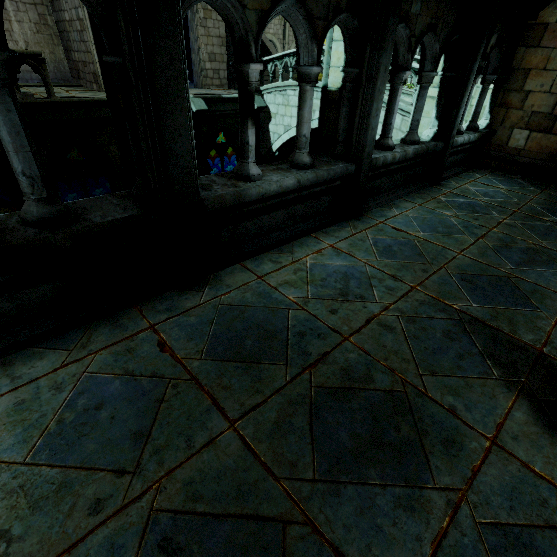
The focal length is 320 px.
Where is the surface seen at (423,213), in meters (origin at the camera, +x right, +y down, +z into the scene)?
(2.74, -1.23, 5.94)

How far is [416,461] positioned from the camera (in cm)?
222

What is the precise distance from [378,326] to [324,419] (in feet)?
4.14

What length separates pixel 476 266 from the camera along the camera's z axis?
4.42 meters

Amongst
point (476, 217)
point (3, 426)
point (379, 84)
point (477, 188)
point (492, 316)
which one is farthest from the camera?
point (477, 188)

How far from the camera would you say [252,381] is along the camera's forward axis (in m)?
2.73

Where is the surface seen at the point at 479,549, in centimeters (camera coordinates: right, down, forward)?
(116, 156, 183)

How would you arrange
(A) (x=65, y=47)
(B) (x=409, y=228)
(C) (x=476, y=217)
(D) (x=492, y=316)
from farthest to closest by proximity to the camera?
(A) (x=65, y=47) → (C) (x=476, y=217) → (B) (x=409, y=228) → (D) (x=492, y=316)

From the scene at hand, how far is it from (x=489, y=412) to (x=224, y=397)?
2137 mm

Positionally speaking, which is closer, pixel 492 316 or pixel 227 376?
pixel 227 376

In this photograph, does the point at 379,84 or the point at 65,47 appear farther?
the point at 65,47

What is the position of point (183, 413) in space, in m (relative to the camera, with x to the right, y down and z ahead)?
(-0.72, 1.03, 2.47)

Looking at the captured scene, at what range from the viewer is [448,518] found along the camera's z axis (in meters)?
1.95

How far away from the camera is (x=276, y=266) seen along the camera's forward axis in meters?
4.22

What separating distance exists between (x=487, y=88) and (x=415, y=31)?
4.19m

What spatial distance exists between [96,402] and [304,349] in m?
1.75

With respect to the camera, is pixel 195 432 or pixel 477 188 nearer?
pixel 195 432

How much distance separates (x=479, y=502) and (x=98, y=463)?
2476 millimetres

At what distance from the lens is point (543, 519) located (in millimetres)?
1960

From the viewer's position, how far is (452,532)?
190 cm

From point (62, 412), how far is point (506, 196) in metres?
8.55

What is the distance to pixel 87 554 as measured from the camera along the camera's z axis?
1.78m

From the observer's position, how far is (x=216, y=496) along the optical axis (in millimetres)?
2023
